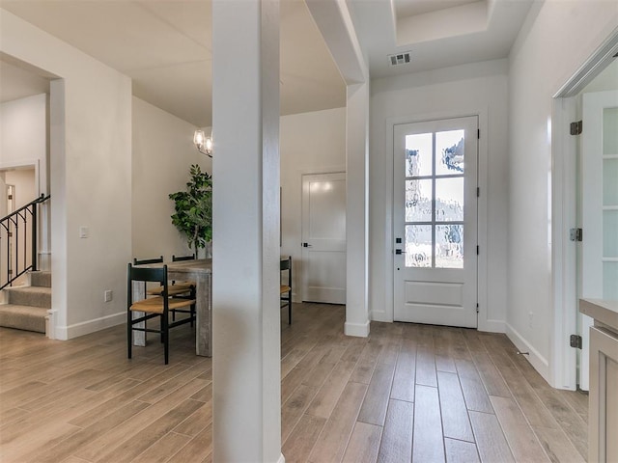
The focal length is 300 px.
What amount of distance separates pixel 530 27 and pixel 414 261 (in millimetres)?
2487

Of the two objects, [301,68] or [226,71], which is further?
[301,68]

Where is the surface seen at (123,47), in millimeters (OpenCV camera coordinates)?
(-1985, -1964, 3244)

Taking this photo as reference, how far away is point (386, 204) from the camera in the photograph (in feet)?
12.4

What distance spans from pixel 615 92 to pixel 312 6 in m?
2.12

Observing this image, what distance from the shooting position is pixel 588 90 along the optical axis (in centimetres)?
209

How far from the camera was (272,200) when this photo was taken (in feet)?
4.13

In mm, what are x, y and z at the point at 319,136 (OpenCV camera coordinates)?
(166, -1559, 4980)

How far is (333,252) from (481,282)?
2147mm

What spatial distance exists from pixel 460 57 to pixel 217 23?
315 centimetres

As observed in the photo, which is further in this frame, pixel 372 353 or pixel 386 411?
pixel 372 353

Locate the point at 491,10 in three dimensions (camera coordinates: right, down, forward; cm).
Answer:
(164, -199, 273)

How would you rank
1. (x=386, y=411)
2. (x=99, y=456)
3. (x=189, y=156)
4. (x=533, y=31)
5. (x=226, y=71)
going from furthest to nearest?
1. (x=189, y=156)
2. (x=533, y=31)
3. (x=386, y=411)
4. (x=99, y=456)
5. (x=226, y=71)

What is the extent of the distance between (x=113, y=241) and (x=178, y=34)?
2.47 meters

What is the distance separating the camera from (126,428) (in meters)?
1.72

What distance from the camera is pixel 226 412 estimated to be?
1217 mm

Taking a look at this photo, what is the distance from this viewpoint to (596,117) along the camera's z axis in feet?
6.72

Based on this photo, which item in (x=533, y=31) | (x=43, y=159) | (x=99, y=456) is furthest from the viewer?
(x=43, y=159)

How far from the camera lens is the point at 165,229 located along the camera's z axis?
5004 mm

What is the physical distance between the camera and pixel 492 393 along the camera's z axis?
2094 millimetres

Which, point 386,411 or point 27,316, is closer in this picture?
point 386,411

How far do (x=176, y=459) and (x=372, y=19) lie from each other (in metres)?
3.57

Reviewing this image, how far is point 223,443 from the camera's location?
4.01 ft
